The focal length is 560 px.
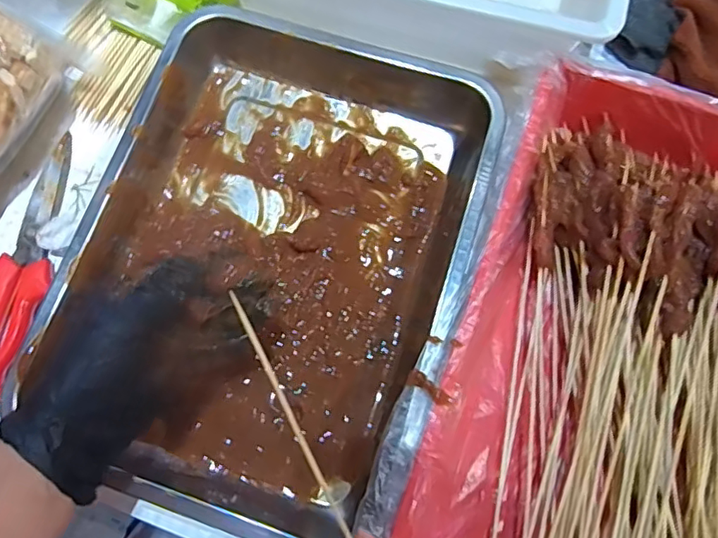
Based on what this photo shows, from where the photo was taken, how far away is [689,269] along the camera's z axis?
0.370 m

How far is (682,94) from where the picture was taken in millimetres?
411

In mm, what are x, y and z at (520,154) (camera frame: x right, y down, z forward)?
(109, -79, 394)

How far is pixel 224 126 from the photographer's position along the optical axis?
45.5 cm

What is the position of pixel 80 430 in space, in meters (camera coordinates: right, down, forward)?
(-0.138, 0.080, 0.271)

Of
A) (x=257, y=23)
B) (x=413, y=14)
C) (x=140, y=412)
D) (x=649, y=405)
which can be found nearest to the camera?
(x=140, y=412)

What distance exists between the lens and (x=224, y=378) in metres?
0.395

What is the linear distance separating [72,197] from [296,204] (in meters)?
0.179

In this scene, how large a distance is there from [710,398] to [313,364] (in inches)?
9.81

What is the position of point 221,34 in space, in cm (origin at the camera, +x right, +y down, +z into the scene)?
(-11.0, -18.7, 43.6)

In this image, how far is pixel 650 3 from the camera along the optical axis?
47.1 cm

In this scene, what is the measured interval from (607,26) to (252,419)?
14.21 inches

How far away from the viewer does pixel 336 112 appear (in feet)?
1.521

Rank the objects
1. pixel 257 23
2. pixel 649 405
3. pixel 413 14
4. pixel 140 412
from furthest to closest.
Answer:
1. pixel 413 14
2. pixel 257 23
3. pixel 649 405
4. pixel 140 412

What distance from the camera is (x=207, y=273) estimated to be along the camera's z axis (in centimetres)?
32.6

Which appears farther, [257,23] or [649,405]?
[257,23]

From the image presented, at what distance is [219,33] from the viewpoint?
0.435 metres

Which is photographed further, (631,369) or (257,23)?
(257,23)

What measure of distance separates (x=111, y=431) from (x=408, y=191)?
272 mm

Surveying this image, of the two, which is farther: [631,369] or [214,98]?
[214,98]

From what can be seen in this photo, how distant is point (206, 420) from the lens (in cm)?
39.1

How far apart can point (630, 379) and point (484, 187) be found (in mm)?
154
